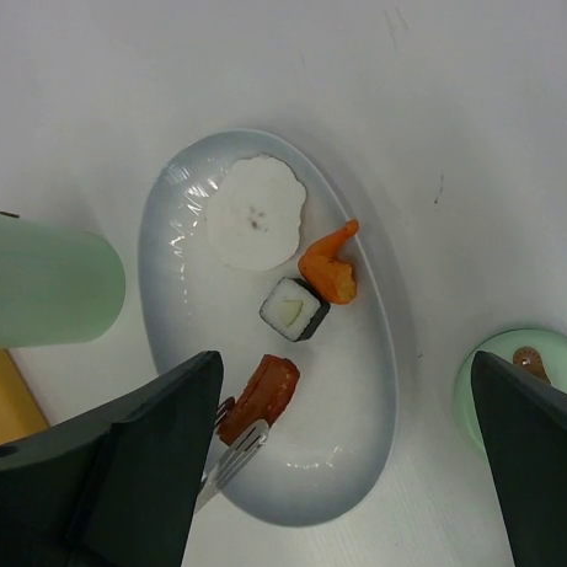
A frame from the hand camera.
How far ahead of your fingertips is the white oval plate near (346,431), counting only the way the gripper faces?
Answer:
~8.6 centimetres
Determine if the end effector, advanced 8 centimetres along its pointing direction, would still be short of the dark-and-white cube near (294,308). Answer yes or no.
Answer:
yes
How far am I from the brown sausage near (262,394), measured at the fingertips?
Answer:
~20.4 centimetres
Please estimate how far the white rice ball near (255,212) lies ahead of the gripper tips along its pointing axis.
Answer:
~22.5 centimetres
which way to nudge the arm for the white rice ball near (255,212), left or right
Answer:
left
